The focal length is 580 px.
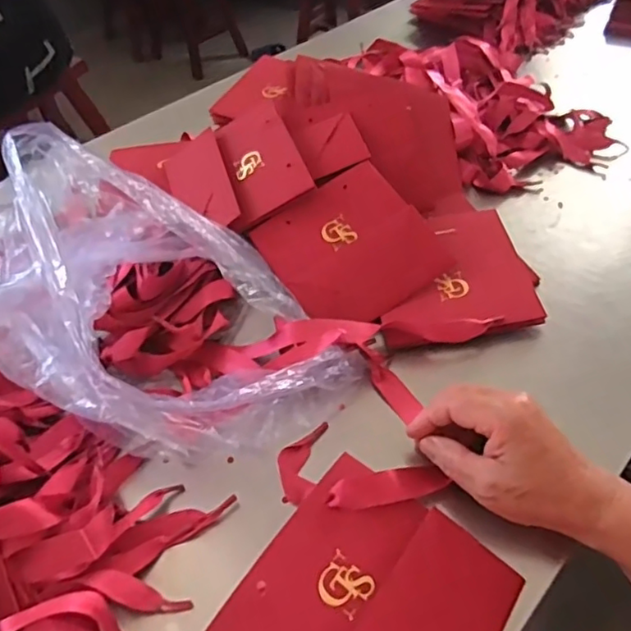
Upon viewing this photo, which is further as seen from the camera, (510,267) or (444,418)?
(510,267)

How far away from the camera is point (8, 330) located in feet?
1.458

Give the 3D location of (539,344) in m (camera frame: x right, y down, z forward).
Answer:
(0.199, 0.024, 0.507)

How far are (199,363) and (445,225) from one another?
0.870ft

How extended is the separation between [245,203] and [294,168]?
0.059 meters

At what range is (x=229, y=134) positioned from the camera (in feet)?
2.014

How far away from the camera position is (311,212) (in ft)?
1.819

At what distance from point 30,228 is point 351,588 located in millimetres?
325

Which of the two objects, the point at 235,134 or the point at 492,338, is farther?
the point at 235,134

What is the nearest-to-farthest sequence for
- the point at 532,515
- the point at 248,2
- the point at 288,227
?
the point at 532,515 < the point at 288,227 < the point at 248,2

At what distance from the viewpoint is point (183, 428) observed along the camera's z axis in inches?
16.49

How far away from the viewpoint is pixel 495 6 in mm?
828

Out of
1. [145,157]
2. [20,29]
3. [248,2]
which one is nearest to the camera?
[145,157]

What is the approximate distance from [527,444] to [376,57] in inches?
23.88

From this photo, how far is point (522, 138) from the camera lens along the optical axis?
0.665m

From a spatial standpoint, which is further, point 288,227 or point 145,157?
point 145,157

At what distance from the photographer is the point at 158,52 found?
253.4 centimetres

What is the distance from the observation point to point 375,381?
18.96 inches

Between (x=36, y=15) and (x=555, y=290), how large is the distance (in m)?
1.381

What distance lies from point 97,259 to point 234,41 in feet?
7.854

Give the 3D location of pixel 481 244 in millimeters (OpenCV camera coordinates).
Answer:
(160, -69, 544)

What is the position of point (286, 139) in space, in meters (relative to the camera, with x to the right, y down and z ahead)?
(-0.029, -0.180, 0.573)

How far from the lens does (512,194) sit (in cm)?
62.8
